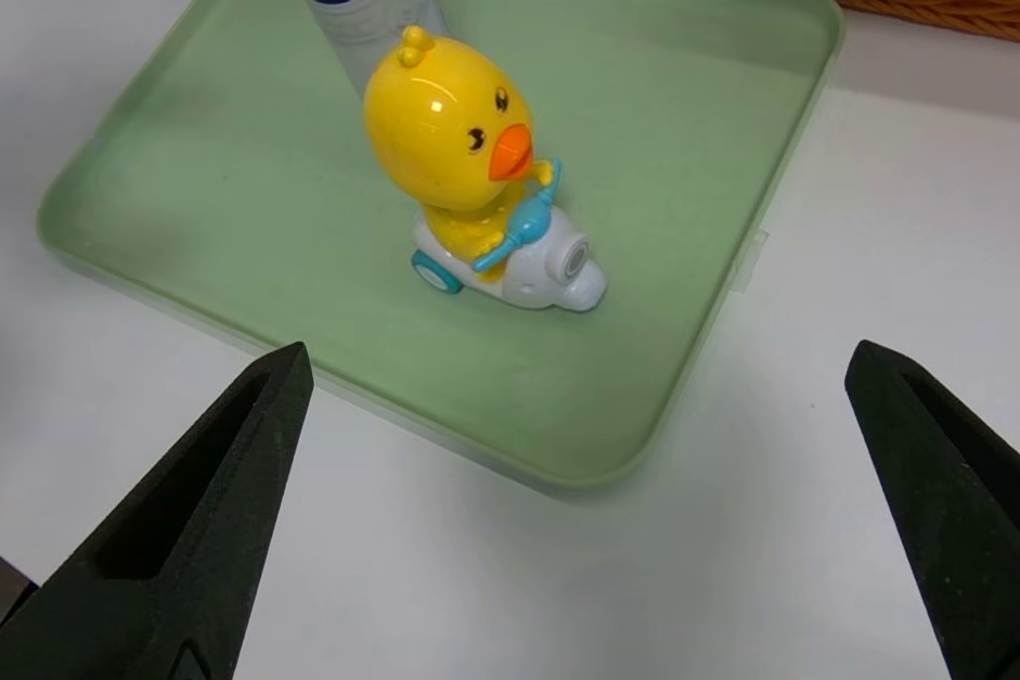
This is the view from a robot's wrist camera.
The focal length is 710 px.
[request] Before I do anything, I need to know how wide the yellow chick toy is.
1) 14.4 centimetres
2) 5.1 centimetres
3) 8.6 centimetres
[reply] 2)
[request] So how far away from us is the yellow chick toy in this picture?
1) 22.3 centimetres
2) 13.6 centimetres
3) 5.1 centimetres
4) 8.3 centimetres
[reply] 1)
